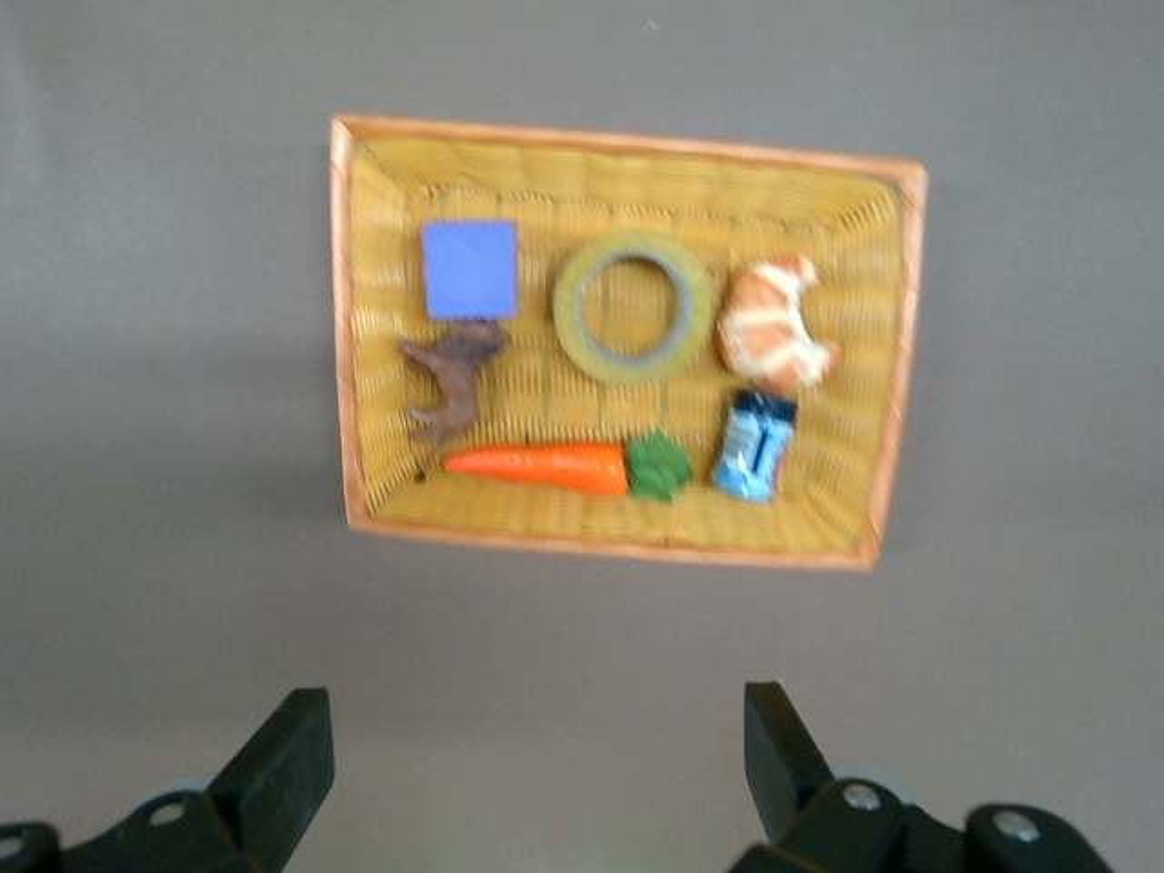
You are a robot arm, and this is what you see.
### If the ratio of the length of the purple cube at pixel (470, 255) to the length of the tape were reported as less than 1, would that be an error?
no

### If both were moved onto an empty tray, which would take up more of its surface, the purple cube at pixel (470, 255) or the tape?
the tape

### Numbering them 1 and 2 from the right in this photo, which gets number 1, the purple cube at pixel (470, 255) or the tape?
the tape

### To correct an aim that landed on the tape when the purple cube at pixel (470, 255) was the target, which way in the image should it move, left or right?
left

